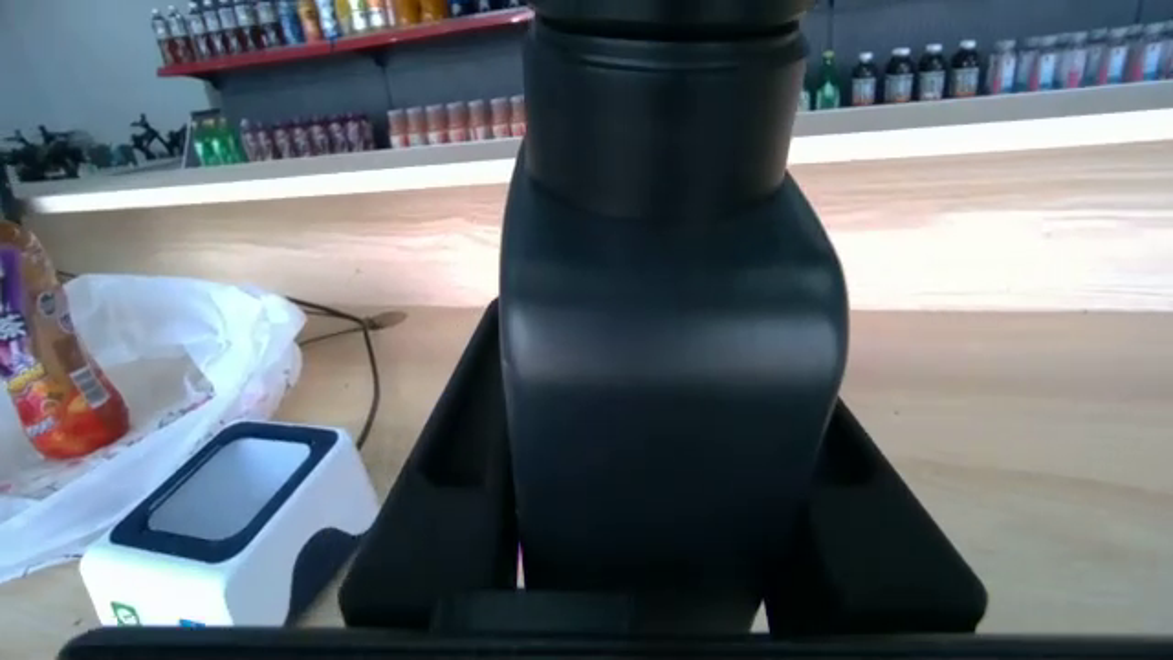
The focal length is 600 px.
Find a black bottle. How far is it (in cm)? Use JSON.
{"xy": [673, 294], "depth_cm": 6.1}
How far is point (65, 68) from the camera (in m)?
3.122
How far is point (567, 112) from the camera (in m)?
0.064
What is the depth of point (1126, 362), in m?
0.424
